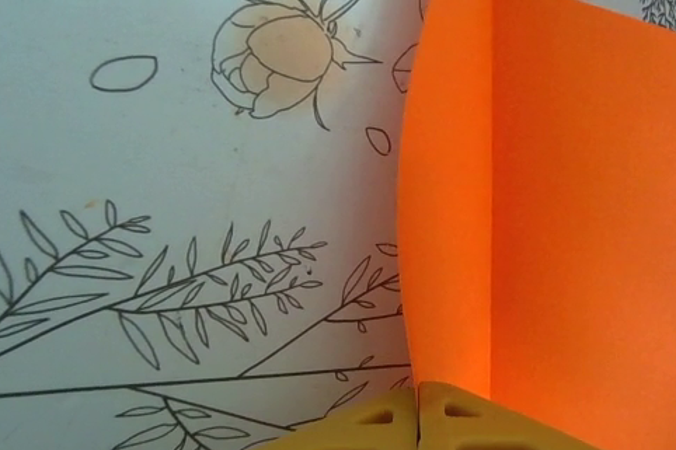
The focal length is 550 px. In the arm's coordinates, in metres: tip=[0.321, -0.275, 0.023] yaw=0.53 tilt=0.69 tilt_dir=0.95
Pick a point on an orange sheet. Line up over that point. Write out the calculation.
Orange sheet: pixel (630, 196)
Where the gripper would land: (378, 384)
Error right in the picture ~ 0.039 m
Error up in the picture ~ 0.034 m
Picture right, in the arm's axes = (cos(yaw), sin(yaw)) = (cos(0.53), sin(0.53)) = (0.863, 0.506)
Picture up, in the arm's axes = (-sin(yaw), cos(yaw)) = (-0.506, 0.863)
Move = error right * picture right + error up * picture up = 0.039 * (0.863, 0.506) + 0.034 * (-0.506, 0.863) = (0.016, 0.049) m
Goal = tip + move = (0.321, -0.275) + (0.016, 0.049) = (0.337, -0.226) m
Distance to move = sqrt(0.016**2 + 0.049**2) = 0.052 m
Already lined up (within 0.02 m)? 0.052 >= 0.02, so no
